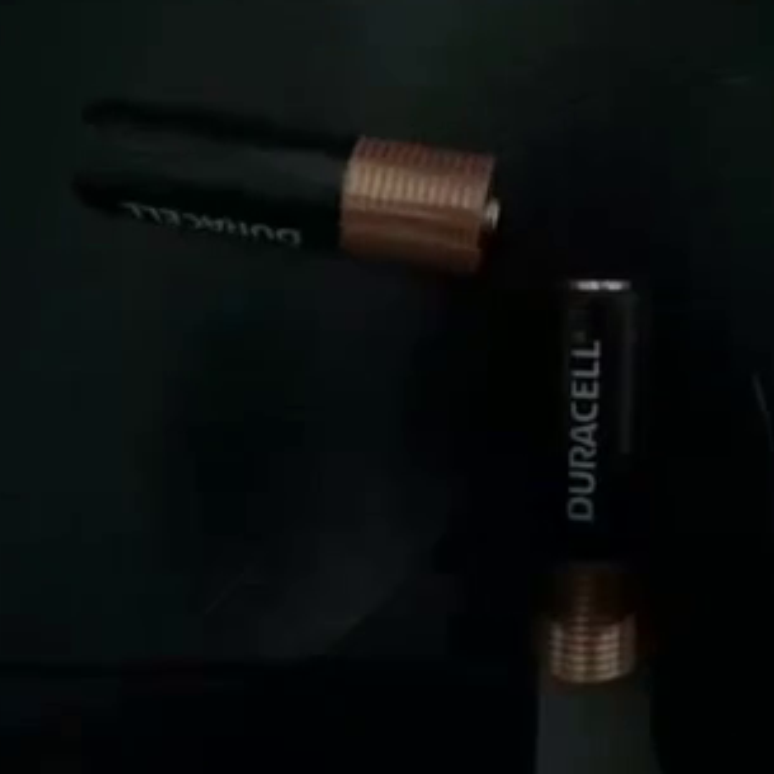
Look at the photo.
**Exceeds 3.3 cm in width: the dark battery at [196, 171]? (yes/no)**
No

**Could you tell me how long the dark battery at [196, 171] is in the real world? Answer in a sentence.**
The real-world length of the dark battery at [196, 171] comes to approximately 5 cm.

